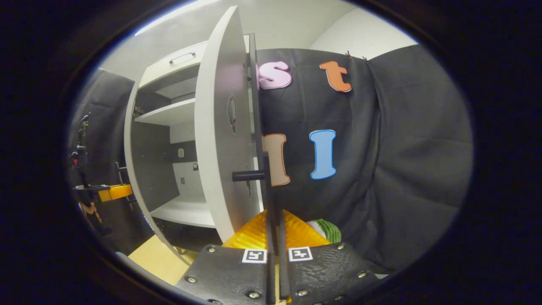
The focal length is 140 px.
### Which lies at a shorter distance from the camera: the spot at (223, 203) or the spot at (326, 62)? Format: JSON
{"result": "spot at (223, 203)"}

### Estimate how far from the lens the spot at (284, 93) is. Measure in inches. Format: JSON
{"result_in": 26.0}

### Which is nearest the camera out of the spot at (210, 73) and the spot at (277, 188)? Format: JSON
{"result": "spot at (210, 73)"}

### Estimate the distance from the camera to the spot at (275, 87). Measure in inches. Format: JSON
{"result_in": 25.8}

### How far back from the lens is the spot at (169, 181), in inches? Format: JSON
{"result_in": 21.5}

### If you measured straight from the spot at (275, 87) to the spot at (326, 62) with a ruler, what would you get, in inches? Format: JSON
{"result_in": 17.7}

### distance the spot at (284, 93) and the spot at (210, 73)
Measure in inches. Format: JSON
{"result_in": 26.5}

